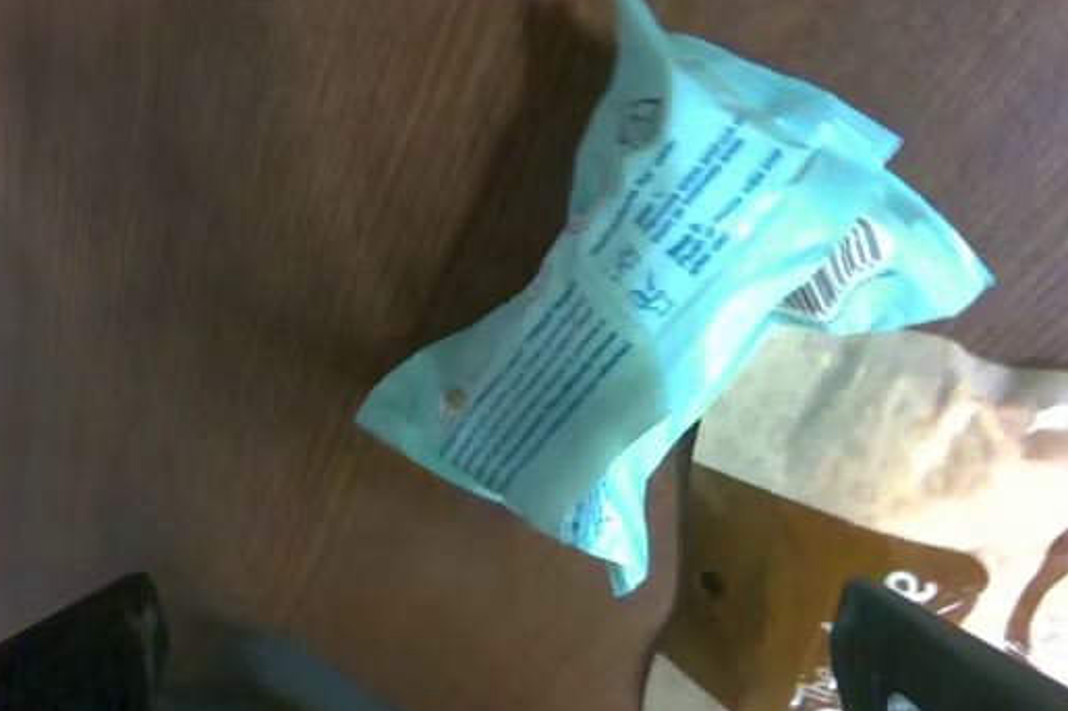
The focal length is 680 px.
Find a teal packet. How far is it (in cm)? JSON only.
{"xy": [735, 187], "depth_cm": 10.4}
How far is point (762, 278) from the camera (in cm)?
10.7
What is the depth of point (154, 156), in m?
0.19
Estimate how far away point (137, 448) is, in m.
0.25
